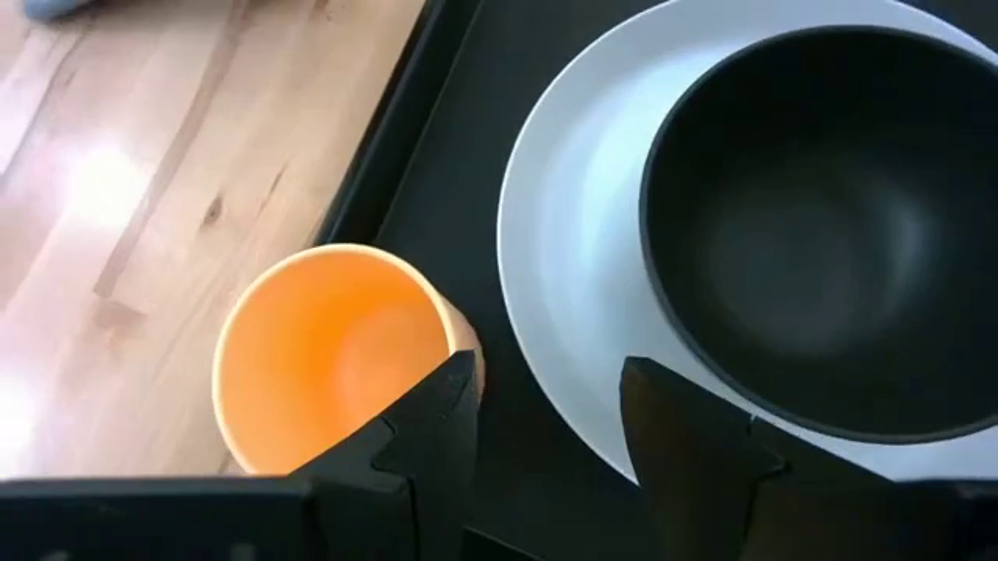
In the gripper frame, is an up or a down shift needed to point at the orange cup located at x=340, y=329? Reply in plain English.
To aim directly at the orange cup located at x=340, y=329, the end effector must shift, in its own frame, down.
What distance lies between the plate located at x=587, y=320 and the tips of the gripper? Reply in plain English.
The separation between the fingertips and the plate located at x=587, y=320 measures 6.3in.
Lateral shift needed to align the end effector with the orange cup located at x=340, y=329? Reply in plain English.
The TCP must translate sideways to align with the orange cup located at x=340, y=329, by 3.6in to the left.
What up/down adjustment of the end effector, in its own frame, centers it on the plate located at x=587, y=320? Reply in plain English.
The up/down offset of the plate located at x=587, y=320 from the tool axis, in the gripper's frame, is 2.1in down.
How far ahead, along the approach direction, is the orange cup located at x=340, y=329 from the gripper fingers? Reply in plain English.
Moving straight along its axis, the tool tip reaches the level of the orange cup located at x=340, y=329 after 5.2in.
